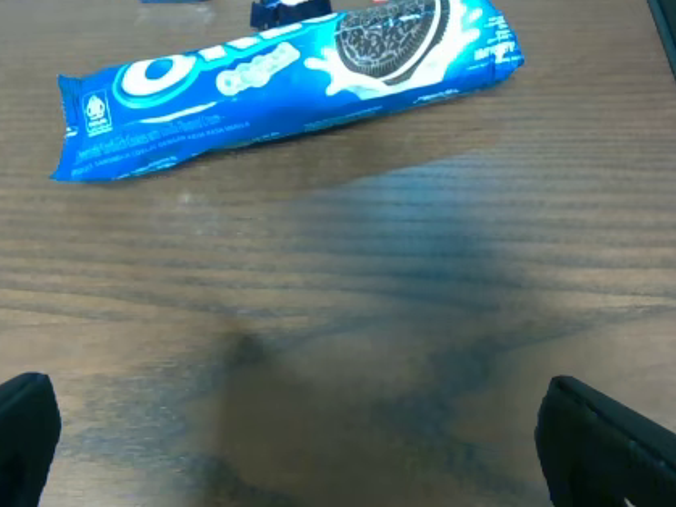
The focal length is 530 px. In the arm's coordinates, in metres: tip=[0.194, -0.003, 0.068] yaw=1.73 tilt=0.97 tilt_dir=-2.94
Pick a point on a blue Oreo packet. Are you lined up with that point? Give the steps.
Blue Oreo packet: pixel (341, 68)
Spot straight below the gripper: (304, 449)
Gap right in the picture ≈ 0.016 m
Gap up in the picture ≈ 0.125 m
Picture right, in the arm's axes = (cos(yaw), sin(yaw)) = (cos(1.73), sin(1.73)) = (-0.159, 0.987)
Picture up, in the arm's axes = (-sin(yaw), cos(yaw)) = (-0.987, -0.159)
Move = gap right * picture right + gap up * picture up = 0.016 * (-0.159, 0.987) + 0.125 * (-0.987, -0.159) = (-0.126, -0.004) m
Goal = tip + move = (0.194, -0.003) + (-0.126, -0.004) = (0.068, -0.007) m
Length of the move = sqrt((-0.126)^2 + (-0.004)^2) = 0.126 m
Lined up (within 0.02 m)? 0.126 >= 0.02, so no
